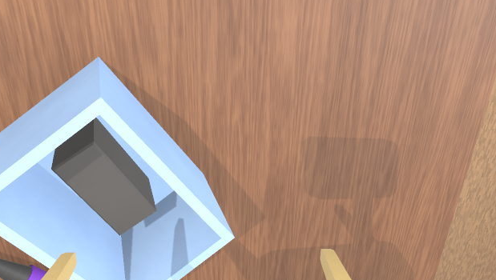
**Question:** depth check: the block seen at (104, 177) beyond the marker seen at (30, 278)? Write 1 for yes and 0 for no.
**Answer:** 0

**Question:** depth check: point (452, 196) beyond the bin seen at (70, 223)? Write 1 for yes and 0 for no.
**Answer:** 1

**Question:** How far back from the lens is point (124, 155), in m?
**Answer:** 0.219 metres

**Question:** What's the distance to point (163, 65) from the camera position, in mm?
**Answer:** 217 millimetres

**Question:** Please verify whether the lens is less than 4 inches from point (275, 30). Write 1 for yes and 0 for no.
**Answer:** 0

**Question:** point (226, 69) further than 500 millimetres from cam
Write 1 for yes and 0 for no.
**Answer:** 0

